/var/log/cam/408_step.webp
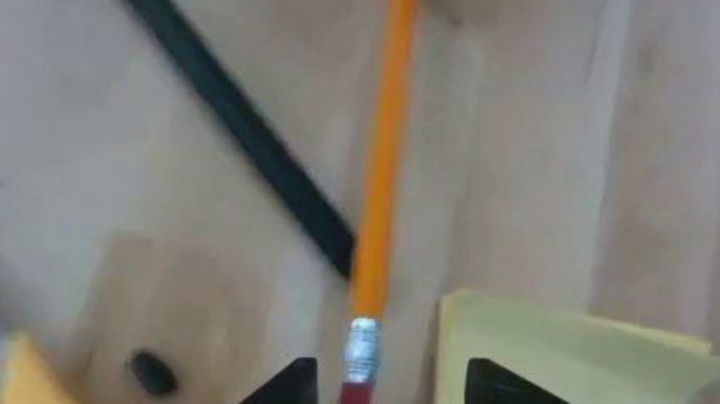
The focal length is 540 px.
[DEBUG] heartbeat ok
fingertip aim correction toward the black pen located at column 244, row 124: left: 3.7 cm; up: 4.6 cm
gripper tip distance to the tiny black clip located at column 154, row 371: 6.1 cm
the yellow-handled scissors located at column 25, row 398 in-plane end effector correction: left: 8.1 cm; down: 0.9 cm
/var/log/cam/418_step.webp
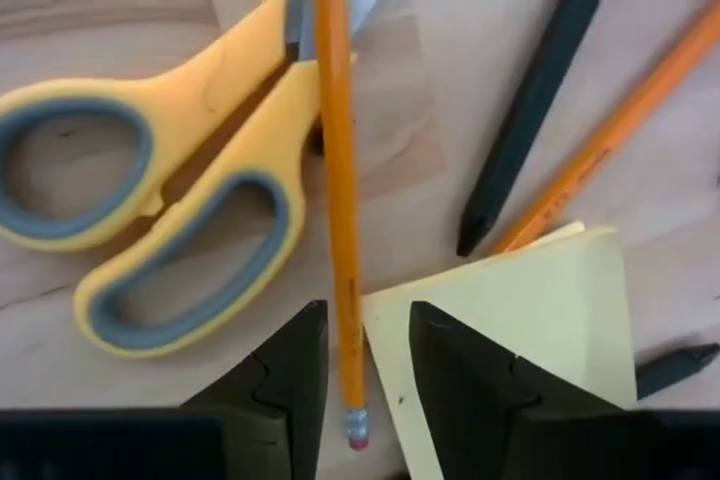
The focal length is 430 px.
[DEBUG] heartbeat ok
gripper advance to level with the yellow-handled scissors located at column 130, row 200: 0.9 cm
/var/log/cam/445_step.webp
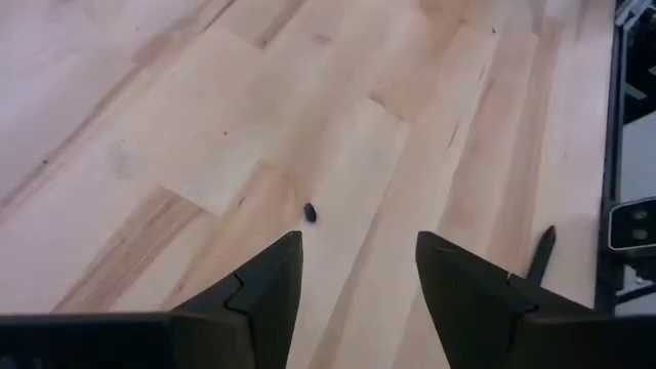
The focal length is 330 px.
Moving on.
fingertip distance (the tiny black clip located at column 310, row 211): 11.4 cm
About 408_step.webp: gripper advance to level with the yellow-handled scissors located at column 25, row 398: 0.7 cm
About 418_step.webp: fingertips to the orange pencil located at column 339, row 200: 3.2 cm
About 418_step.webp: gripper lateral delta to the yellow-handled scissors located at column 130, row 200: left: 6.1 cm
